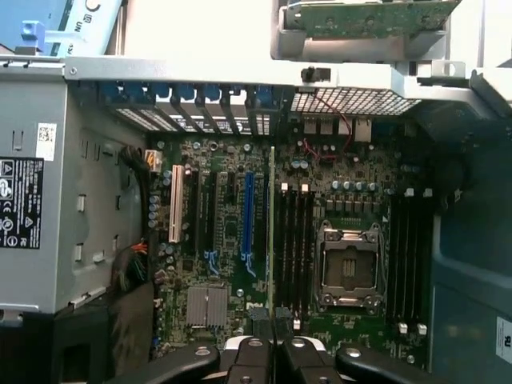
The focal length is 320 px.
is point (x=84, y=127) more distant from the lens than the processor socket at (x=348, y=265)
no

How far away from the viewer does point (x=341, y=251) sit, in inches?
roughly 13.8 in

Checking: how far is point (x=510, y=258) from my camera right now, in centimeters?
roughly 23.9 cm

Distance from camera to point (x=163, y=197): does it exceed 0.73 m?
no

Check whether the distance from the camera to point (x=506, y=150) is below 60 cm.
yes

